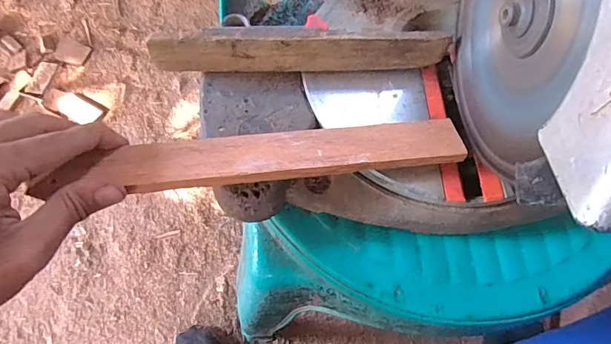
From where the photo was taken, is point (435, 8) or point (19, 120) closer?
point (19, 120)

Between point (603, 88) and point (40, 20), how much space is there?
1.19 m

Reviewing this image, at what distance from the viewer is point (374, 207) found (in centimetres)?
30.2

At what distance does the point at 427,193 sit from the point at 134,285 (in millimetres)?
614

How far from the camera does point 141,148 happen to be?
0.903 feet

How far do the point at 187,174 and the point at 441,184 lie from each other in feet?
0.57

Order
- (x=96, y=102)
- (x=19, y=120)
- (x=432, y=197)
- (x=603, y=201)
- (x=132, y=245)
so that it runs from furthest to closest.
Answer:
(x=96, y=102), (x=132, y=245), (x=432, y=197), (x=19, y=120), (x=603, y=201)

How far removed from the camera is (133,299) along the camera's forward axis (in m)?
0.72

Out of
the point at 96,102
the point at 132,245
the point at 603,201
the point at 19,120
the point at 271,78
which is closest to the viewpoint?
the point at 603,201

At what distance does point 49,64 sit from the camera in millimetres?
954

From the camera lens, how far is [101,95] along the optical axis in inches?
36.61

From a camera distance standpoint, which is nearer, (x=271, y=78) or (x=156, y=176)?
(x=156, y=176)

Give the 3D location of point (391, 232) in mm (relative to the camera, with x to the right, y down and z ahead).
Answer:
(66, 46, 319)

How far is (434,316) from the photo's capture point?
30.5cm

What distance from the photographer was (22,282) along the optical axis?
8.32 inches

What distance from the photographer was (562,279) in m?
0.32

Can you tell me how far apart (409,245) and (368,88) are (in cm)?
12.5

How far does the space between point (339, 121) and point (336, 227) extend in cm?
8.2

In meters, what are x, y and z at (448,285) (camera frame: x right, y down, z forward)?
(0.106, 0.085, 0.310)

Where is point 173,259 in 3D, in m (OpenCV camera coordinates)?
(-0.238, 0.158, 0.747)

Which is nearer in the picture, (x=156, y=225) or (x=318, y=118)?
(x=318, y=118)

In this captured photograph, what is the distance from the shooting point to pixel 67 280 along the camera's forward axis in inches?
29.20

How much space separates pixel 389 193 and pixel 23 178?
0.22 meters
